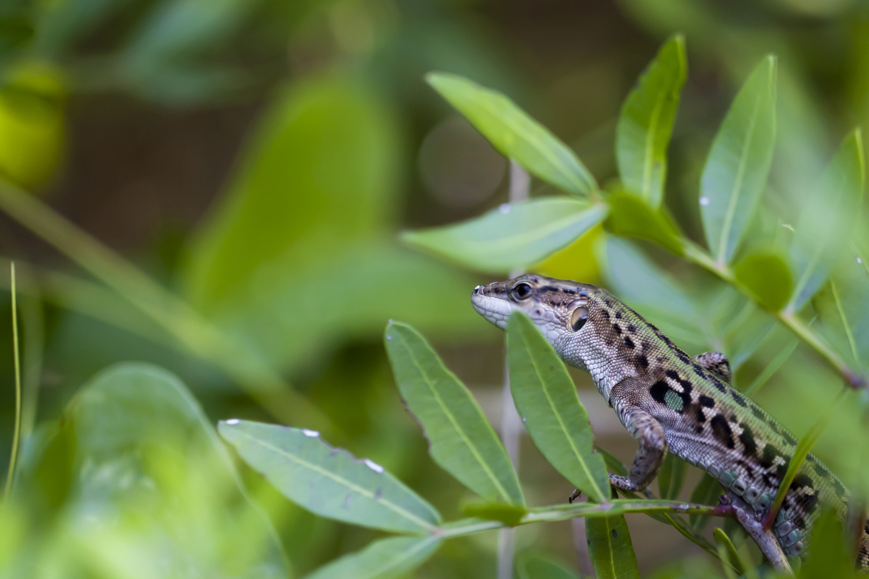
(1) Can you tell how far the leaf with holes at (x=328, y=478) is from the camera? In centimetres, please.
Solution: 11.9 centimetres.
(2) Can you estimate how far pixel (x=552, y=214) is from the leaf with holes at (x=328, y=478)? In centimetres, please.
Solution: They're about 4.5 centimetres apart.
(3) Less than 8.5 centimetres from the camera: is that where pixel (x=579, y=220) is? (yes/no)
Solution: no
